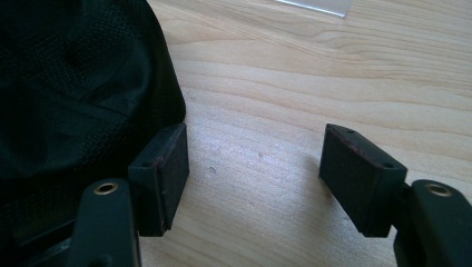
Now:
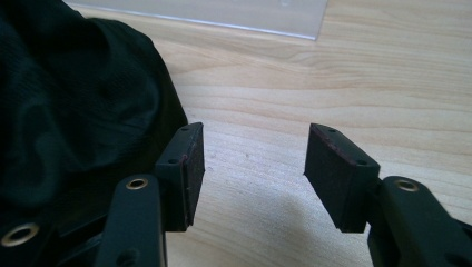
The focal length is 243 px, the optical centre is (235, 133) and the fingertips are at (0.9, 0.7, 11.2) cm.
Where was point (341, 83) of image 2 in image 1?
[375, 73]
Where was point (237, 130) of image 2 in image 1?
[248, 122]
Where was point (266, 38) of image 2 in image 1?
[285, 10]
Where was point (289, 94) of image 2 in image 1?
[313, 80]
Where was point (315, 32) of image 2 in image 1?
[344, 9]
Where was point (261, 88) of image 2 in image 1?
[277, 71]
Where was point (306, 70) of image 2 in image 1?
[333, 53]
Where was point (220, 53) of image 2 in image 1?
[229, 24]
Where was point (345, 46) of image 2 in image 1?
[379, 28]
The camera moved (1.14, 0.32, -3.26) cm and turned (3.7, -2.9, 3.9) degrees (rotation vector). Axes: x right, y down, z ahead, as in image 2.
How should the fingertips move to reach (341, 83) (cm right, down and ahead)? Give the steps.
In image 1: (375, 73)
Lens distortion: small
Without the rotation = (375, 73) rotated by (-3.7, 2.9, -3.9) degrees = (386, 78)
Disparity in x = 386 − 341 = 45 px
Pixels from centre = 386 − 235 = 151 px
Depth = (focal length × move right − pixels from centre × move ahead) ÷ disparity = (243 × 1.14 − 151 × (-3.26)) ÷ 45 = (277.02 − (-492.26)) ÷ 45 = 769.28 ÷ 45 = 17.1 cm
Right of the camera = (x − centre x) × depth ÷ focal length = (341 − 235) × 17.1 ÷ 243 = 7.5 cm
Down from the camera = (y − centre y) × depth ÷ focal length = (83 − 133) × 17.1 ÷ 243 = -3.5 cm
From the fingertips = (right, down, depth) − fingertips = (7.5, -3.5, 17.1) − (0.9, 0.7, 11.2) = (6.6, -4.2, 5.9) cm
Between the fingers? no
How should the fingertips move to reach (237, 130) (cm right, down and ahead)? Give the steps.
In image 1: (248, 122)
Lens distortion: small
Without the rotation = (248, 122) rotated by (-3.7, 2.9, -3.9) degrees = (260, 136)
Disparity in x = 260 − 237 = 23 px
Pixels from centre = 260 − 235 = 25 px
Depth = (focal length × move right − pixels from centre × move ahead) ÷ disparity = (243 × 1.14 − 25 × (-3.26)) ÷ 23 = (277.02 − (-81.5)) ÷ 23 = 358.52 ÷ 23 = 15.6 cm
Right of the camera = (x − centre x) × depth ÷ focal length = (237 − 235) × 15.6 ÷ 243 = 0.1 cm
Down from the camera = (y − centre y) × depth ÷ focal length = (130 − 133) × 15.6 ÷ 243 = -0.2 cm
From the fingertips = (right, down, depth) − fingertips = (0.1, -0.2, 15.6) − (0.9, 0.7, 11.2) = (-0.8, -0.9, 4.4) cm
Between the fingers? no
